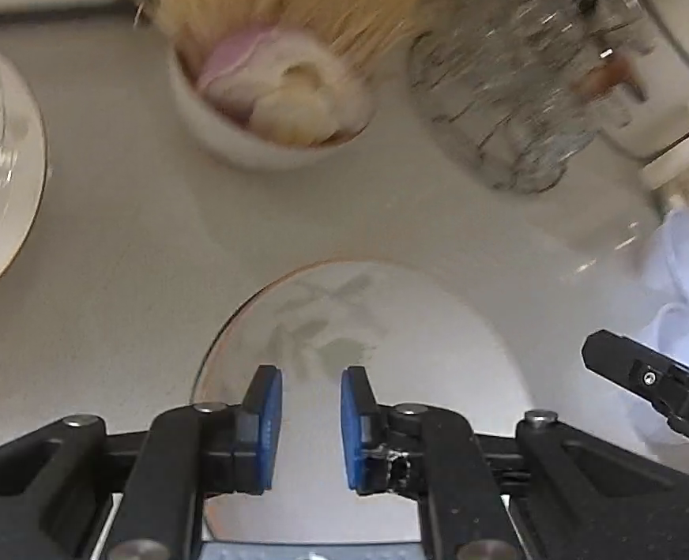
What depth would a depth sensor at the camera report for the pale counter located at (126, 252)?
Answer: 285 millimetres or so.
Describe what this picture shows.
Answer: A black gripper with blue-padded fingers hangs over a white plate with a faint leaf pattern on a pale surface, with a bowl and clear glass-like items beyond it.
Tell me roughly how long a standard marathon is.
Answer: A marathon is about 42.2 kilometres long.
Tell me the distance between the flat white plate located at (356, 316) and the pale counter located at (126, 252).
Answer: Estimated: 122 millimetres.
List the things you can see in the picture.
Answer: A black gripper with blue pads, white plates, a bowl with something pale and purple in it, some clear glass-like items and a pale counter.
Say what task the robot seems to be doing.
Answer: Reaching toward a plate
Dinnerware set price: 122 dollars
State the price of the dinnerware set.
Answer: 122 dollars
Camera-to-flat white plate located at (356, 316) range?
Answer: About 299 millimetres from the camera.
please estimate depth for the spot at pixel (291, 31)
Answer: Roughly 264 millimetres from the viewpoint.
